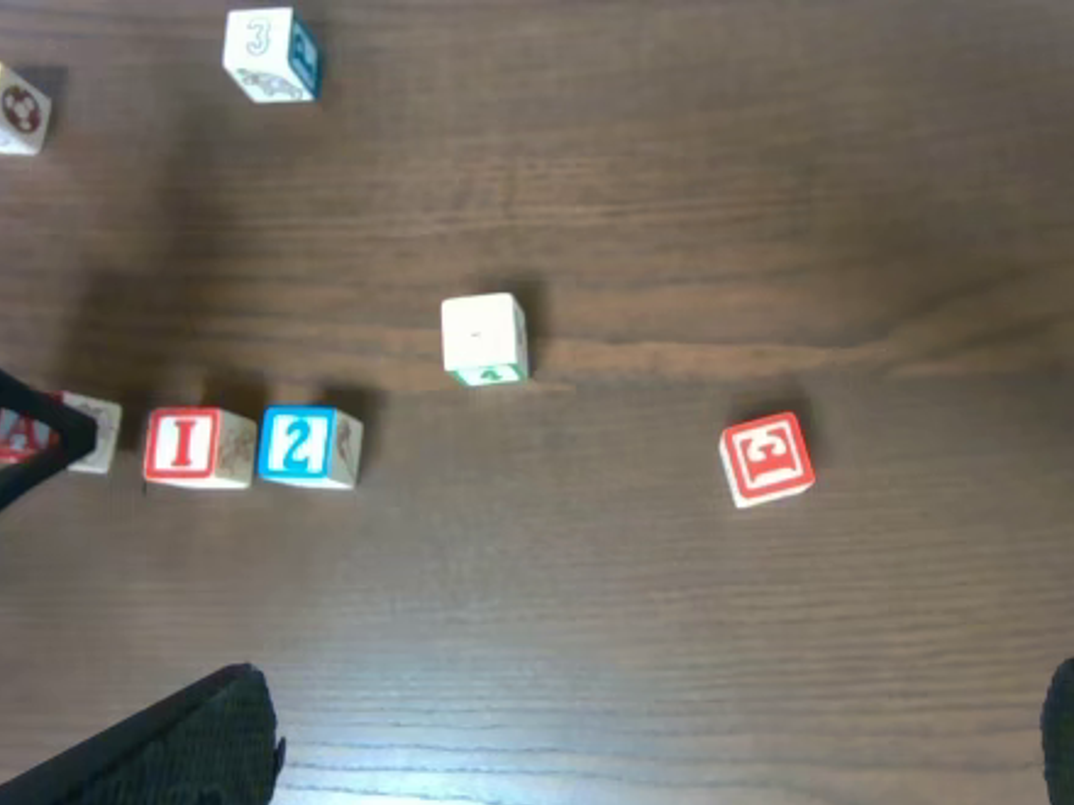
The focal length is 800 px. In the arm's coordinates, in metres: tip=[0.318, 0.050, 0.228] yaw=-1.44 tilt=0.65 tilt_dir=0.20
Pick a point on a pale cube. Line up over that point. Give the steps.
Pale cube: at (484, 318)
Where the gripper would land: (678, 648)
Error right in the image ≈ -0.080 m
Error up in the image ≈ 0.131 m
Image right, in the arm's axes = (cos(yaw), sin(yaw)) = (cos(-1.44), sin(-1.44)) = (0.130, -0.991)
Image up, in the arm's axes = (-sin(yaw), cos(yaw)) = (0.991, 0.130)
Move = error right × image right + error up × image up = -0.080 × (0.130, -0.991) + 0.131 × (0.991, 0.130) = (0.119, 0.096) m
New position = tip + move = (0.318, 0.050) + (0.119, 0.096) = (0.437, 0.146) m
Distance to move = √(0.119² + 0.096²) = 0.153 m
Lined up before the move (within 0.02 m)? 0.153 ≥ 0.02, so no
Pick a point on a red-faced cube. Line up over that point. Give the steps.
Red-faced cube: at (765, 459)
Where the gripper would land: (678, 648)
Error right in the image ≈ 0.034 m
Error up in the image ≈ 0.073 m
Image right, in the arm's axes = (cos(yaw), sin(yaw)) = (cos(-1.44), sin(-1.44)) = (0.130, -0.991)
Image up, in the arm's axes = (-sin(yaw), cos(yaw)) = (0.991, 0.130)
Move = error right × image right + error up × image up = 0.034 × (0.130, -0.991) + 0.073 × (0.991, 0.130) = (0.077, -0.024) m
New position = tip + move = (0.318, 0.050) + (0.077, -0.024) = (0.395, 0.026) m
Distance to move = √(0.077² + (-0.024)²) = 0.081 m
Lined up before the move (within 0.02 m)? 0.081 ≥ 0.02, so no
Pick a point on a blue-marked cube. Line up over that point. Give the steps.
Blue-marked cube: at (308, 447)
Where the gripper would land: (678, 648)
Error right in the image ≈ -0.148 m
Error up in the image ≈ 0.078 m
Image right, in the arm's axes = (cos(yaw), sin(yaw)) = (cos(-1.44), sin(-1.44)) = (0.130, -0.991)
Image up, in the arm's axes = (-sin(yaw), cos(yaw)) = (0.991, 0.130)
Move = error right × image right + error up × image up = -0.148 × (0.130, -0.991) + 0.078 × (0.991, 0.130) = (0.058, 0.157) m
New position = tip + move = (0.318, 0.050) + (0.058, 0.157) = (0.376, 0.207) m
Distance to move = √(0.058² + 0.157²) = 0.167 m
Lined up before the move (within 0.02 m)? 0.167 ≥ 0.02, so no
